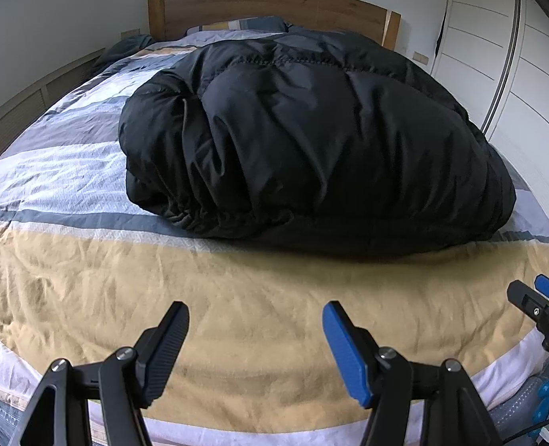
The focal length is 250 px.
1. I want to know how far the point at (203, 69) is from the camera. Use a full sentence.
From the lens, the point at (203, 69) is about 222mm away.
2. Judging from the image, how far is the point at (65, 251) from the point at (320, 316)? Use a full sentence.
In the real scene, the point at (65, 251) and the point at (320, 316) are separated by 264mm, point to point.
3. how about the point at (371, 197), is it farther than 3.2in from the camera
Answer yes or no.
yes
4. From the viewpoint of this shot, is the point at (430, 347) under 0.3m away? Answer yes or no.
yes
